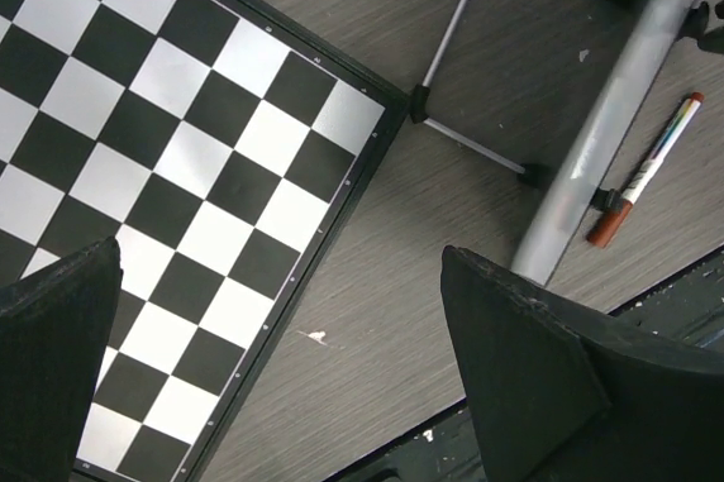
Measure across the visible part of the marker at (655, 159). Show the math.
Physical size ~ 14.1 cm
Endpoints: (594, 245), (701, 95)
Apparent size = sqrt((701 - 594)**2 + (245 - 95)**2) = 184 px
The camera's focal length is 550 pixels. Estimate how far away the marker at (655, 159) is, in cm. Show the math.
Distance from the camera = focal length * physical size / apparent size = 550 * 14.1 / 184 = 42.1 cm
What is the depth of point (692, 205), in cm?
42.7
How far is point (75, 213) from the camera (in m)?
0.321
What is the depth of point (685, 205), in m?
0.426
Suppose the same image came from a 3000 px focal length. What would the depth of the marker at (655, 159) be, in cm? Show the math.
Distance from the camera = focal length * physical size / apparent size = 3000 * 14.1 / 184 = 229.9 cm
